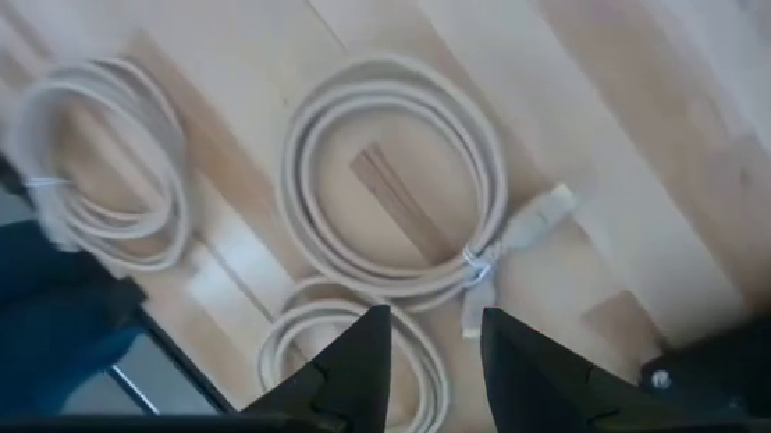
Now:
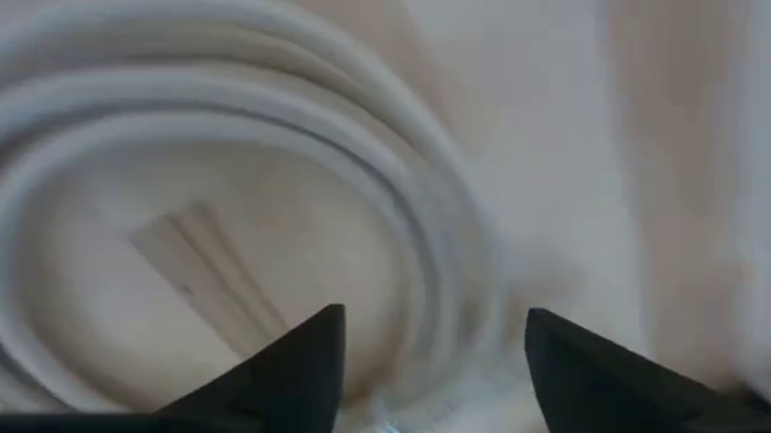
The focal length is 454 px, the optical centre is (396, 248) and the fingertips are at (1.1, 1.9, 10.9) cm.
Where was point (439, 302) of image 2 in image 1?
[496, 194]
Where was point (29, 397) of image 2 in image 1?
[326, 251]
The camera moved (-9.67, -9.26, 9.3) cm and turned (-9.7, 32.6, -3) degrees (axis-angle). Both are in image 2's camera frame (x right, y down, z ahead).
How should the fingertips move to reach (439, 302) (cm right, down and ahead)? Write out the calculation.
In image 1: (496, 194)
Lens distortion: small
Corrected for the turn = (496, 194) rotated by (9.7, -32.6, 3) degrees = (233, 106)
Disparity in x = 233 − 439 = -206 px
Pixels from centre = 233 − 396 = -163 px
Depth = (focal length × move right − pixels from centre × move ahead) / disparity = (454 × (-9.67) − (-163) × 9.3) / (-206) = (-4390.18 − (-1515.9)) / (-206) = -2874.28 / (-206) = 14.0 cm
Right of the camera = (x − centre x) × depth / focal length = (439 − 396) × 14.0 / 454 = 1.3 cm
Down from the camera = (y − centre y) × depth / focal length = (302 − 248) × 14.0 / 454 = 1.7 cm
Offset = (right, down, depth) − fingertips = (1.3, 1.7, 14.0) − (1.1, 1.9, 10.9) = (0.2, -0.2, 3.1) cm
Is that point where the fingertips would close? no
